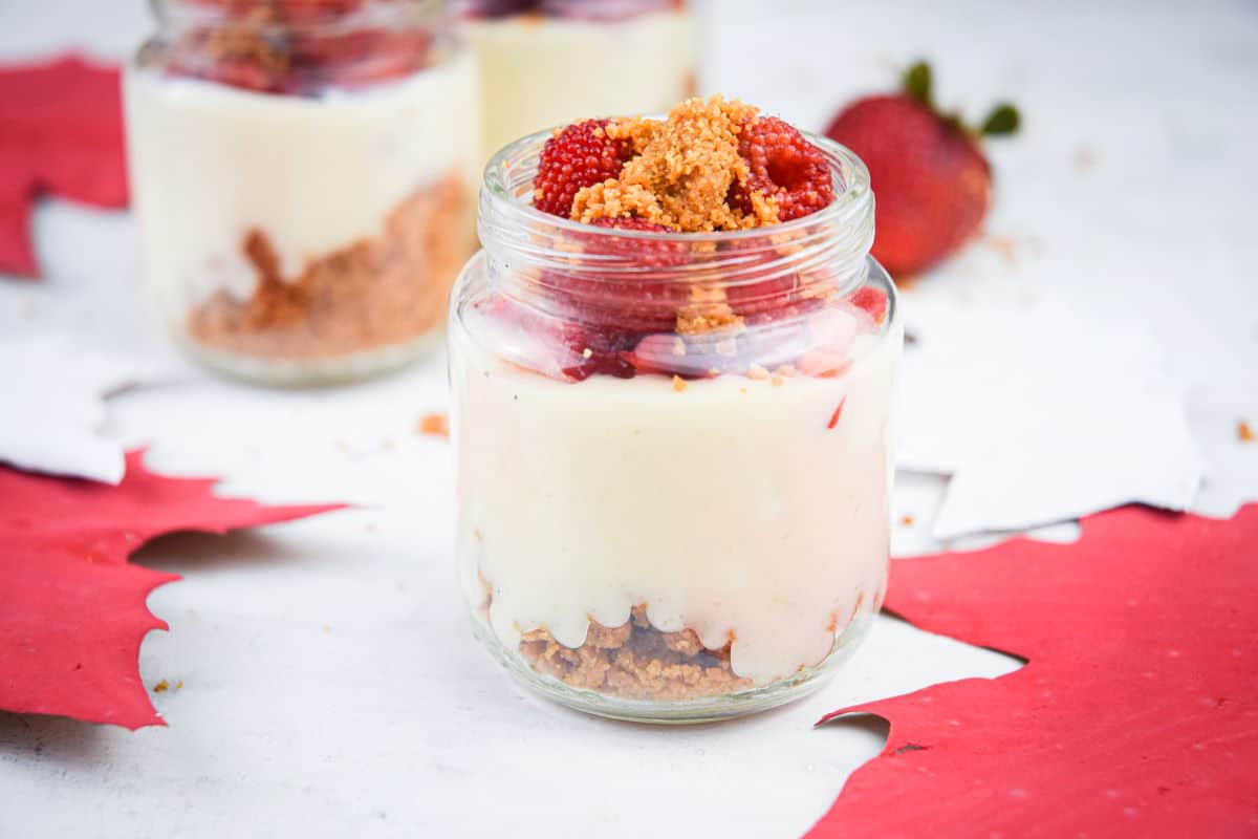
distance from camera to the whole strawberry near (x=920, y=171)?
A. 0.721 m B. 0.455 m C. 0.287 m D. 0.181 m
B

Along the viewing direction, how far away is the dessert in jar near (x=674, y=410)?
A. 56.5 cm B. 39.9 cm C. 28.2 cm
C

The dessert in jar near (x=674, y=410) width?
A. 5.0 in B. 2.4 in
B

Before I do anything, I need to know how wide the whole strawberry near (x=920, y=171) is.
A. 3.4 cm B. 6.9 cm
A

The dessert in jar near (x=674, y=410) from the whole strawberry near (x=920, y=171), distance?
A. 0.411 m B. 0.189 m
B

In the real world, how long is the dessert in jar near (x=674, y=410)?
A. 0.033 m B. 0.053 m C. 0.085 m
C

